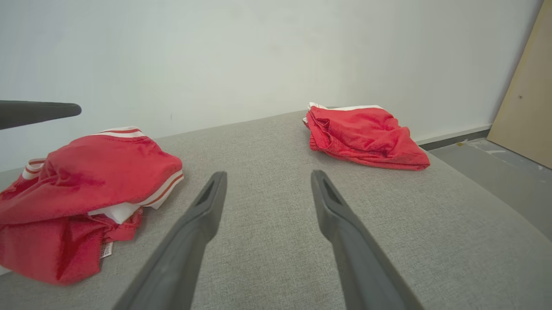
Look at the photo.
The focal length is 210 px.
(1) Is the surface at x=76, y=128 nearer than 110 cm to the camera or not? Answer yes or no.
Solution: yes
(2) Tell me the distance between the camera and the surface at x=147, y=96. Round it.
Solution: approximately 57 cm
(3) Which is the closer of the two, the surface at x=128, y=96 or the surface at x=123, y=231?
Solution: the surface at x=123, y=231
